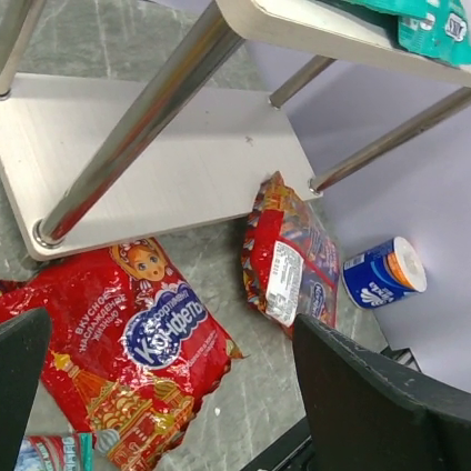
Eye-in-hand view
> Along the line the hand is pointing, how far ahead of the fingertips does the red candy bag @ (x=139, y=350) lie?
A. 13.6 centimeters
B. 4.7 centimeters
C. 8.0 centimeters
A
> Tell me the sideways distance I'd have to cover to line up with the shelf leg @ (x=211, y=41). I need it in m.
right: 0.016 meters
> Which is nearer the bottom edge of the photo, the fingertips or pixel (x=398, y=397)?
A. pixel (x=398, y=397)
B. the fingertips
A
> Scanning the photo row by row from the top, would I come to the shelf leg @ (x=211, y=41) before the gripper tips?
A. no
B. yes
B
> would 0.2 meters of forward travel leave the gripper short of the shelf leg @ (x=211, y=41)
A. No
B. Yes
A
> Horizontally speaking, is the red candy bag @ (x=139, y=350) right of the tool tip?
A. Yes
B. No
B
